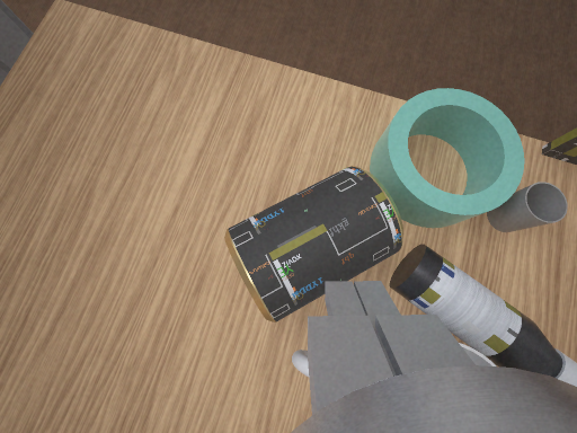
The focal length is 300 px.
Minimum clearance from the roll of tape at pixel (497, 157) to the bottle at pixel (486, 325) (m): 0.02
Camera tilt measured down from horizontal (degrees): 76
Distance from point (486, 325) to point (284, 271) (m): 0.15
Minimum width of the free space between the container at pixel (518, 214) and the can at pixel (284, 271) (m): 0.10
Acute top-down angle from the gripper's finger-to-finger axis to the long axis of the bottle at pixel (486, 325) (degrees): 38
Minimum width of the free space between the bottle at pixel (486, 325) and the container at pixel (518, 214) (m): 0.06
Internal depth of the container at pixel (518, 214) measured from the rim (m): 0.04
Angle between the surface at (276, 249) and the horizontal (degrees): 4
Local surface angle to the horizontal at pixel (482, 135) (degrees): 90
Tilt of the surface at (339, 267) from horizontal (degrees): 45
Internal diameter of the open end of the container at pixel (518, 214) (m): 0.03
